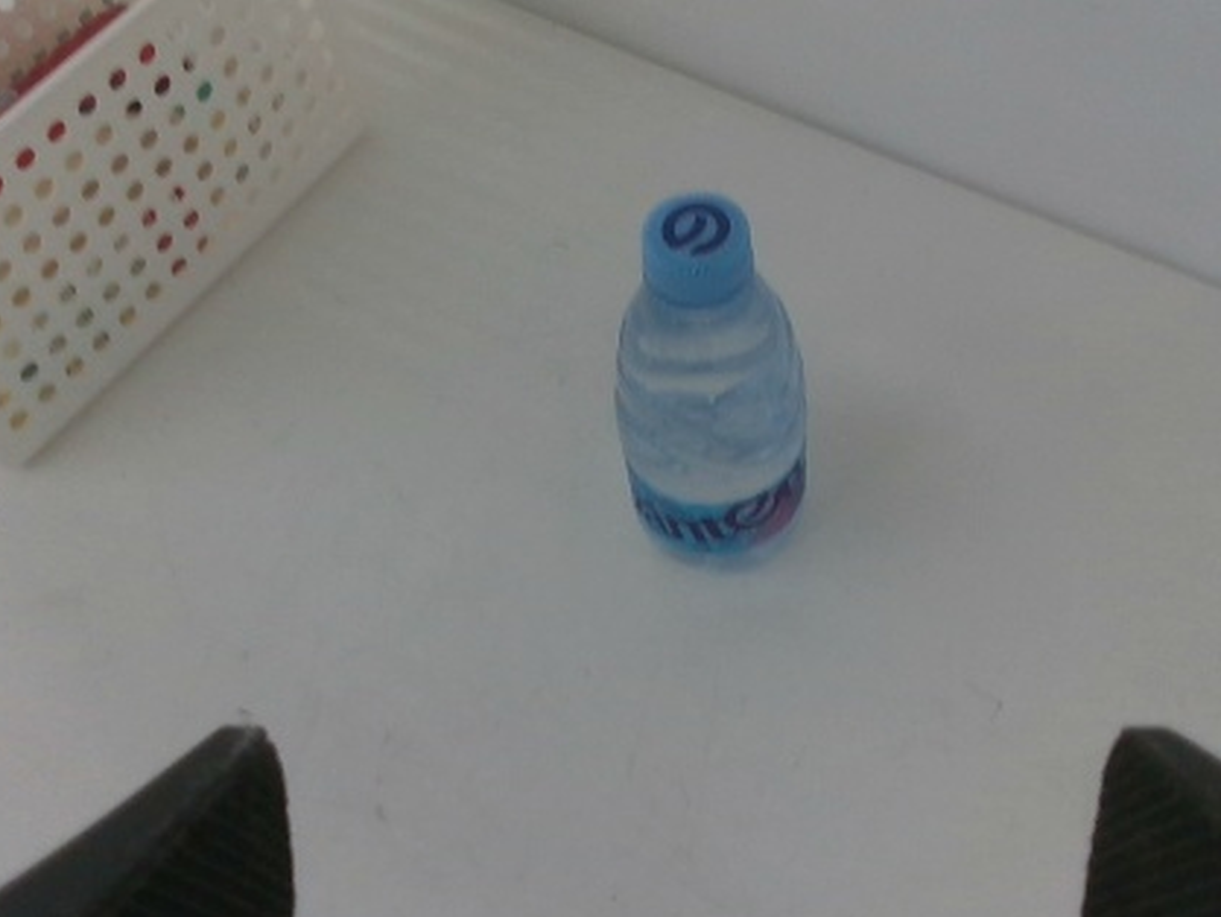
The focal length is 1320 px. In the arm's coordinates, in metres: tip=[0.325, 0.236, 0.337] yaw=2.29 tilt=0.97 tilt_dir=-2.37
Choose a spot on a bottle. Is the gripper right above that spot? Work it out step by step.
Bottle: pixel (711, 369)
Where the gripper would land: below the picture
Gap right in the picture ≈ 0.006 m
Gap up in the picture ≈ 0.218 m
Picture right, in the arm's axes = (cos(yaw), sin(yaw)) = (cos(2.29), sin(2.29)) = (-0.659, 0.752)
Picture up, in the arm's axes = (-sin(yaw), cos(yaw)) = (-0.752, -0.659)
Move = gap right × picture right + gap up × picture up = 0.006 × (-0.659, 0.752) + 0.218 × (-0.752, -0.659) = (-0.168, -0.139) m
Target = tip + move = (0.325, 0.236) + (-0.168, -0.139) = (0.157, 0.097) m
Distance to move = √((-0.168)² + (-0.139)²) = 0.218 m
Lined up (within 0.02 m)? 0.218 ≥ 0.02, so no
